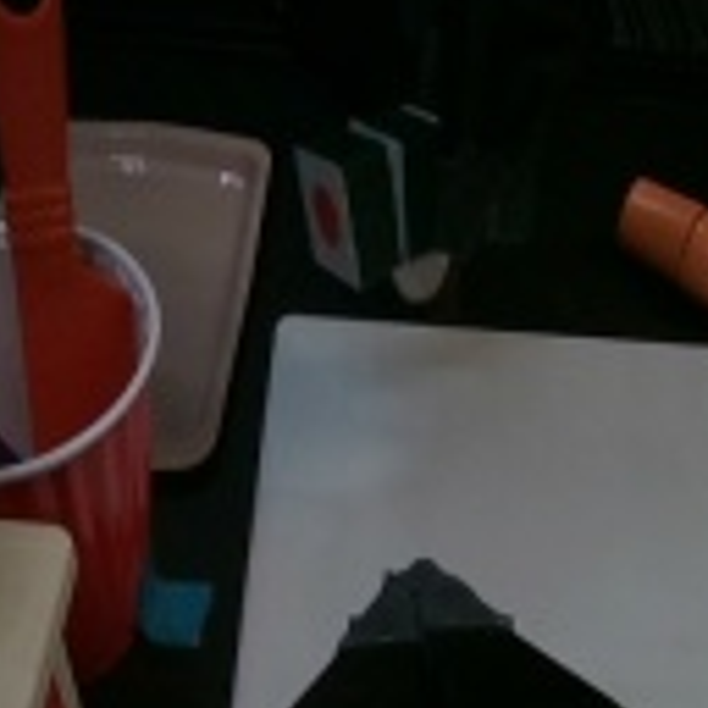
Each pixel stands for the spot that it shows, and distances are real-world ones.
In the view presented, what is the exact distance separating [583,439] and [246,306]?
7.14 inches

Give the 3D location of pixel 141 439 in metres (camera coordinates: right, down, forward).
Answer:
(-0.070, 0.022, 0.286)

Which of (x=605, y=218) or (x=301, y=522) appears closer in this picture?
(x=301, y=522)

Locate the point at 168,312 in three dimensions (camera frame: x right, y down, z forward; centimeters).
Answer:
(-9.5, -1.5, 45.2)

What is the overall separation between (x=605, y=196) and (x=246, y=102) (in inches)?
9.45

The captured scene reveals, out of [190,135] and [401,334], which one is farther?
[190,135]

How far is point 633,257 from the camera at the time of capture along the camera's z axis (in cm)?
47.3

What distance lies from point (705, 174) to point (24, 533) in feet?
1.51

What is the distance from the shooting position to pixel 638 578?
34.6 centimetres

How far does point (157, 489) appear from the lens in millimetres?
377

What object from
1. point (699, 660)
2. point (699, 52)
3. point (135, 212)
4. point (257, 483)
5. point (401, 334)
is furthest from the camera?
point (699, 52)

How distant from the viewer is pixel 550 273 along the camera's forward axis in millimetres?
478

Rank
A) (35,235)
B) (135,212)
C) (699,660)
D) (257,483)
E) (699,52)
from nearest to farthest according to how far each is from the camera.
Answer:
1. (35,235)
2. (699,660)
3. (257,483)
4. (135,212)
5. (699,52)

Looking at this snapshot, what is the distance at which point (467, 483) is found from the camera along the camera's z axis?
1.240 feet

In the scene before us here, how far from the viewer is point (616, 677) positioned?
1.040 ft

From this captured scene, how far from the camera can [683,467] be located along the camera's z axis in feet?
1.26

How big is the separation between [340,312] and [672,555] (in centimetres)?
19.2

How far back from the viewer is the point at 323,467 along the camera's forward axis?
384mm

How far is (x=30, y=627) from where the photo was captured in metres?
0.21

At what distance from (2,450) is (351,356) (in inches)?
7.75

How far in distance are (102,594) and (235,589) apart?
0.06 m

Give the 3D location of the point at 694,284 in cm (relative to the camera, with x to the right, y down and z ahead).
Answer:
(17.9, -2.7, 44.3)

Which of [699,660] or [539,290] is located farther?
[539,290]
